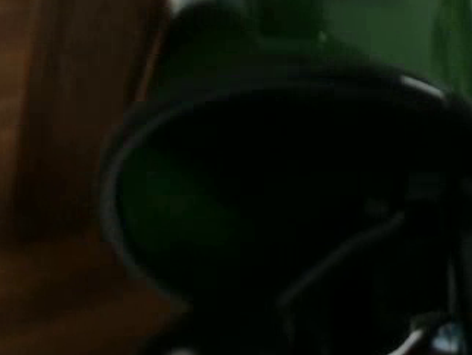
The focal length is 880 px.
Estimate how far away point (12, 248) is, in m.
0.24
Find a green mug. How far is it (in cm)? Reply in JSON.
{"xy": [310, 84], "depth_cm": 14.3}
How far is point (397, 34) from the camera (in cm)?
16.0
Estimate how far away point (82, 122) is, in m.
0.20
